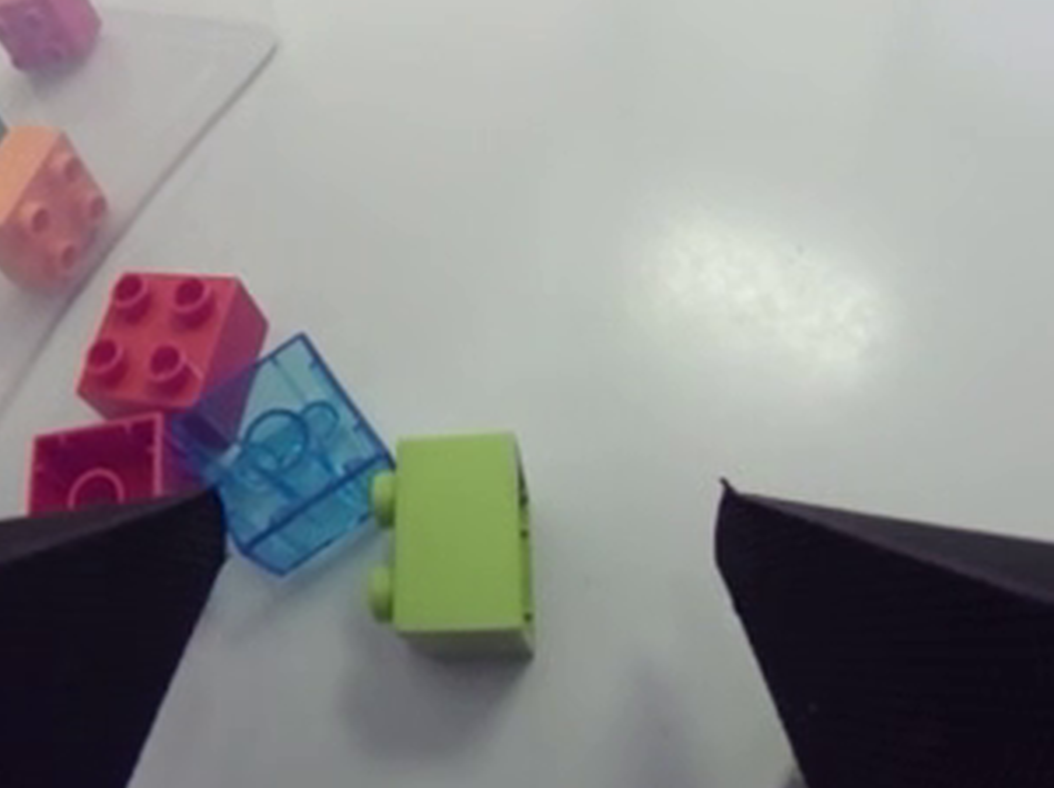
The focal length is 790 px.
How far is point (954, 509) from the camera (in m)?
0.133
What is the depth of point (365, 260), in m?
0.185
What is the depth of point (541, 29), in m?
0.223
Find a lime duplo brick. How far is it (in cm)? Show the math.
Pixel: (456, 558)
Edges: (390, 544), (530, 544)
Span in the image = 530 − 390 = 140 px
Physical span ≈ 2.1 cm
Distance from the camera = focal length × physical span / span in the image = 790 × 2.1 / 140 = 11.8 cm
